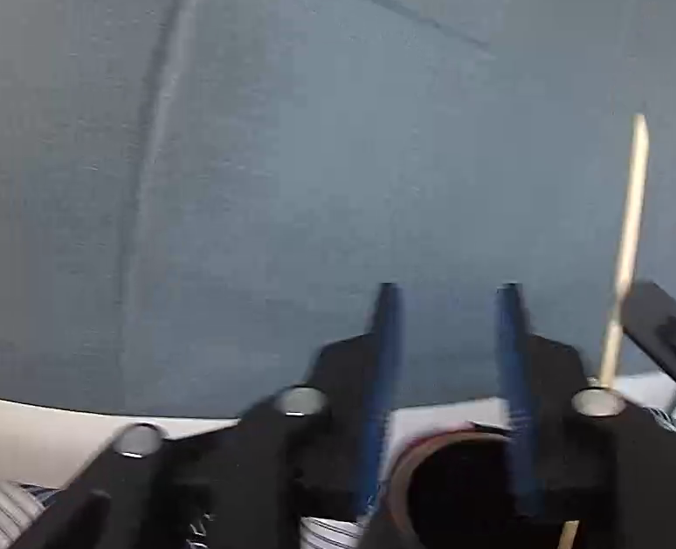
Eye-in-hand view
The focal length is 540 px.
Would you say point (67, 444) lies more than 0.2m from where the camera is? Yep.
